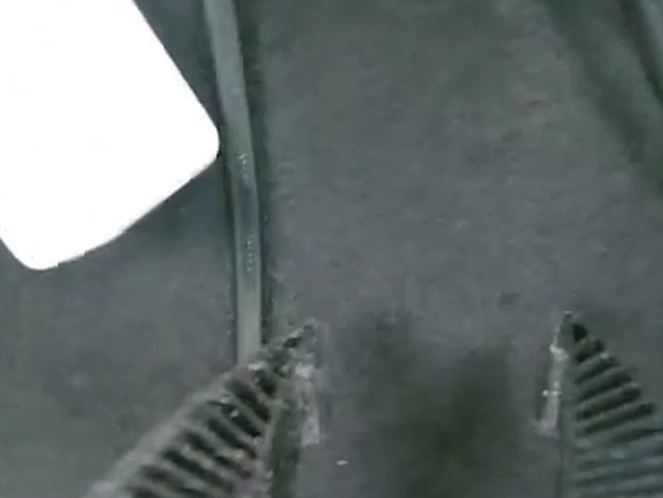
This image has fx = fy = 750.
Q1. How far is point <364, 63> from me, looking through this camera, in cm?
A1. 12.7

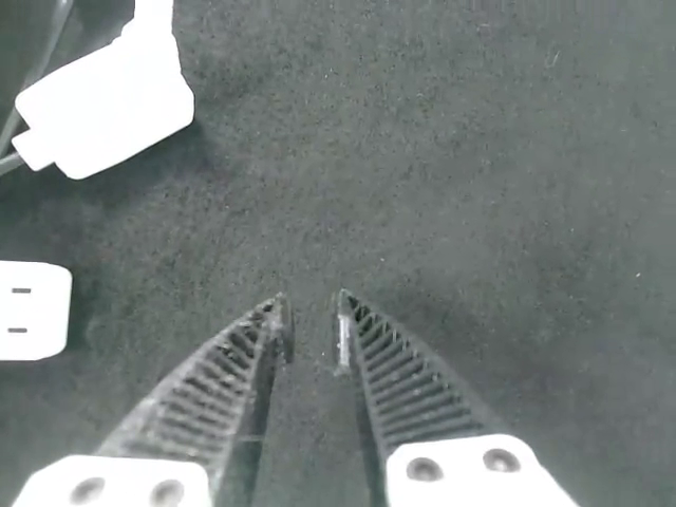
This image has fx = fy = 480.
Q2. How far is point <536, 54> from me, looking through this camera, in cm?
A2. 20.8

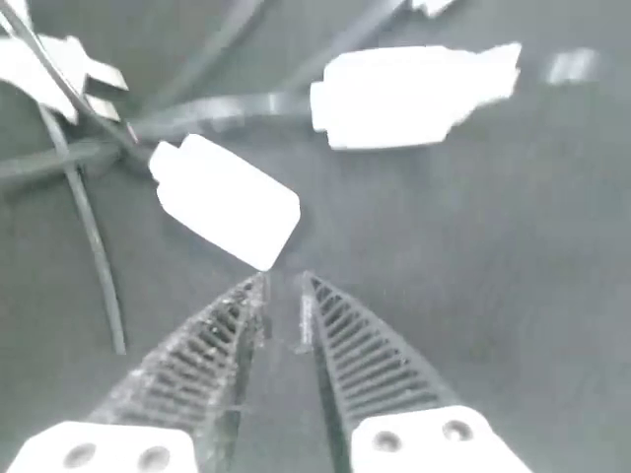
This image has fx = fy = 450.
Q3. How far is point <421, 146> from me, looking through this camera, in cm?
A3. 20.2

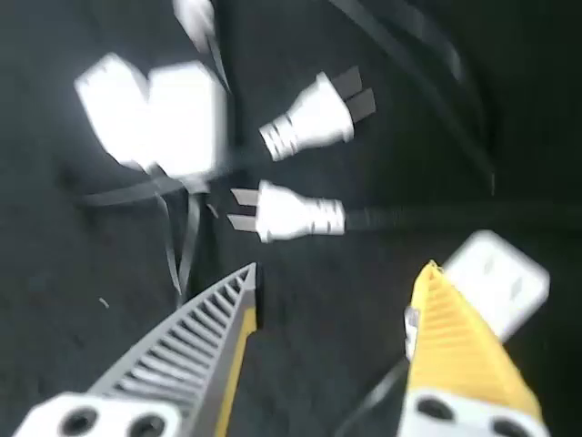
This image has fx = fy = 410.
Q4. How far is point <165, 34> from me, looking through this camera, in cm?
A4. 20.8

